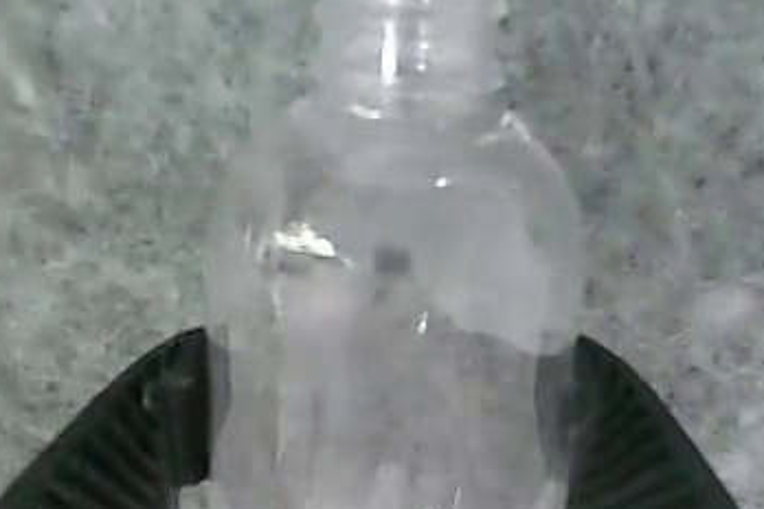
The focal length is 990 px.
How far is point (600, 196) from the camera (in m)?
0.129
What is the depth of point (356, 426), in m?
0.129
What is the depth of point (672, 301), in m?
0.135
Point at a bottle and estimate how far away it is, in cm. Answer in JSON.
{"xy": [396, 244], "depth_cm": 12.0}
